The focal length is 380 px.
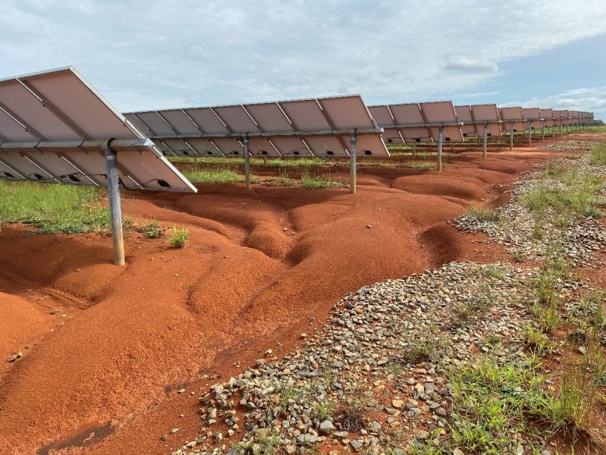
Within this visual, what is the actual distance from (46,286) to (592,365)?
7.70 m

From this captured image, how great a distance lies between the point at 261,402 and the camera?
3.69 meters

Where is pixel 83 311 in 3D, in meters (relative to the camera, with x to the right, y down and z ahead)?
(-3.21, 1.23, 5.60)

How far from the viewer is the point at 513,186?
1606 centimetres

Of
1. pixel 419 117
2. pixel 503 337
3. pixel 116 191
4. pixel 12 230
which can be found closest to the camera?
pixel 503 337

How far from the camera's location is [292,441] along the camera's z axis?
3.22 m

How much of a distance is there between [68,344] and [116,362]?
710mm

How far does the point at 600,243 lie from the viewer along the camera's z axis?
295 inches

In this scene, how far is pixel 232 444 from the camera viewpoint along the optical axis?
127 inches

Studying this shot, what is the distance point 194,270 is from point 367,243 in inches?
145

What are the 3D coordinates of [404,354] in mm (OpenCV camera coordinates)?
(1150, 1438, 4328)

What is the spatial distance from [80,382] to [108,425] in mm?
706

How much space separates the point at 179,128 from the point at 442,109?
13232 millimetres

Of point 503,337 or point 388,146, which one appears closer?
point 503,337

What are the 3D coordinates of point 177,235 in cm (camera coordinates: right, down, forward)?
(-264, 16, 805)

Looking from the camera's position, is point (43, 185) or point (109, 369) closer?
point (109, 369)

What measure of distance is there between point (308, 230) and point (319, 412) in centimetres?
673

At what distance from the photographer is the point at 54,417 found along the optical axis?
12.9 feet

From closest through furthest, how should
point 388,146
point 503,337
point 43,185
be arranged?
1. point 503,337
2. point 43,185
3. point 388,146

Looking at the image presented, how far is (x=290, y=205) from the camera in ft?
41.7

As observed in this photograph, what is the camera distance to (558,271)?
20.2ft

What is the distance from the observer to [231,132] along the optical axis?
15.9m

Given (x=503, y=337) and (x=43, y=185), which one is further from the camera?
(x=43, y=185)
